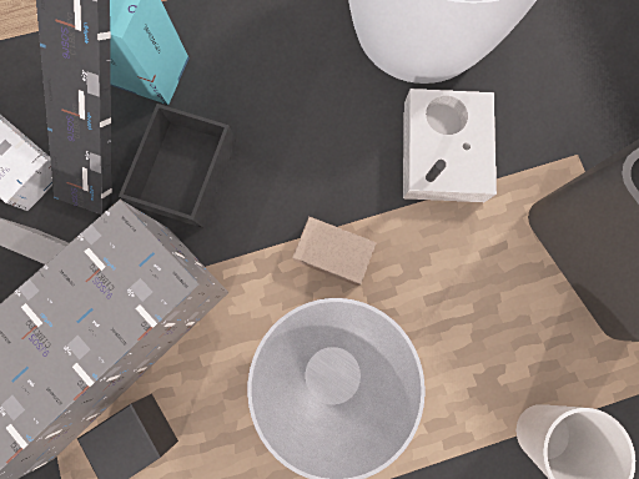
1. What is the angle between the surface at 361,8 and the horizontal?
85 degrees
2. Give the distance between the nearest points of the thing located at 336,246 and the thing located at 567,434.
20 cm
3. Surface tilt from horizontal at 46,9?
43 degrees
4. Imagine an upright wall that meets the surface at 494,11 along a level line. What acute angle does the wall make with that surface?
1 degree
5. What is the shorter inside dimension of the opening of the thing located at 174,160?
7 cm
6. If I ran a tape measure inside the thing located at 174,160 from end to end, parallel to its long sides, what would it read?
10 cm
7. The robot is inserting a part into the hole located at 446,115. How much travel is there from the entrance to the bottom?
2 cm
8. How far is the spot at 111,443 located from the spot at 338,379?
21 cm
